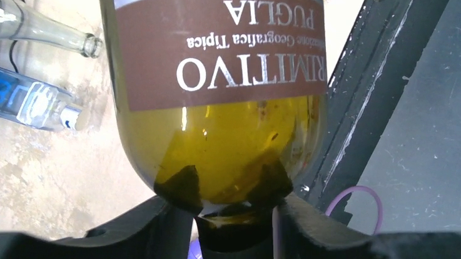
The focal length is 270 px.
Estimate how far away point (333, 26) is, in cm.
40.3
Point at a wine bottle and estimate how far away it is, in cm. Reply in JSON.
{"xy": [216, 42], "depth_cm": 7.3}
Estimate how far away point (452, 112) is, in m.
0.423
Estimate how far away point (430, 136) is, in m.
0.431
